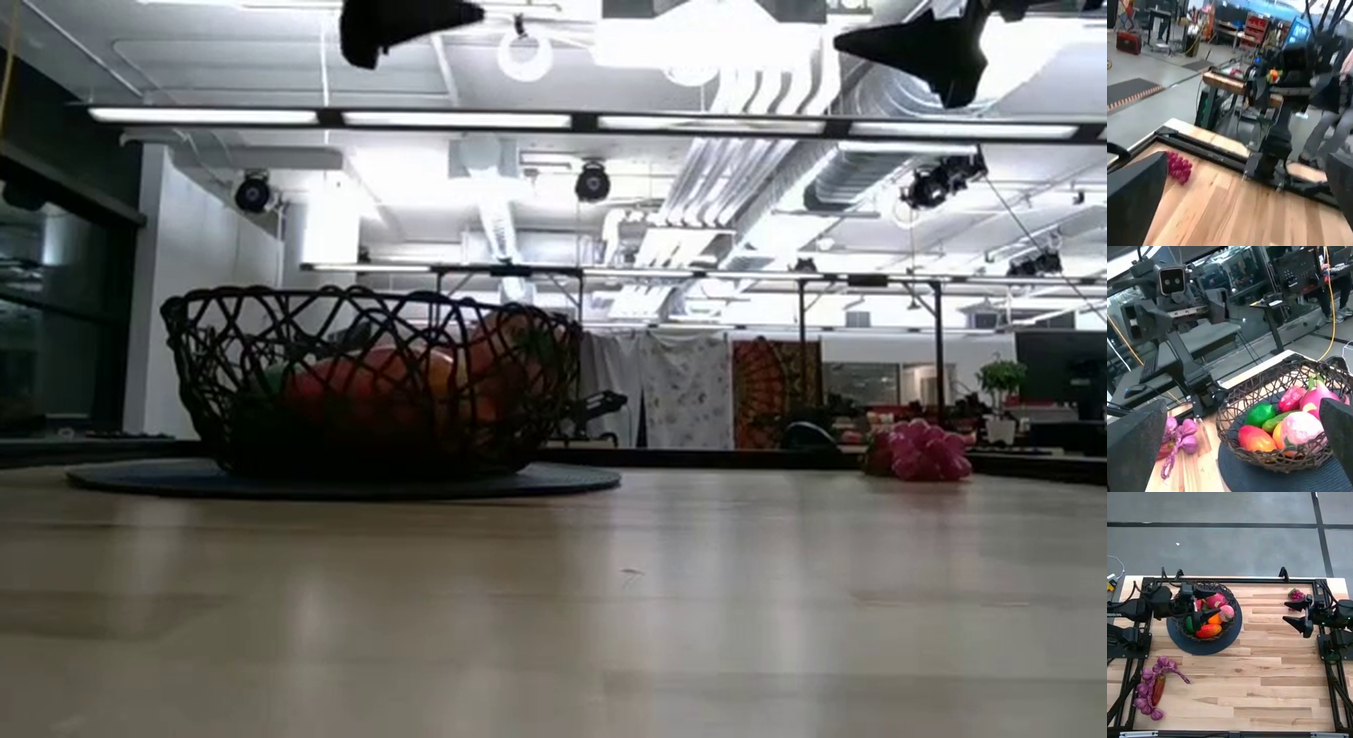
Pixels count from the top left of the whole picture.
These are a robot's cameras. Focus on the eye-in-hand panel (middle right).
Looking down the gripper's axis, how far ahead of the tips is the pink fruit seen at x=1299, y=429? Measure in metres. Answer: 0.210
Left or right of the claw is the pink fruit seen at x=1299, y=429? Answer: right
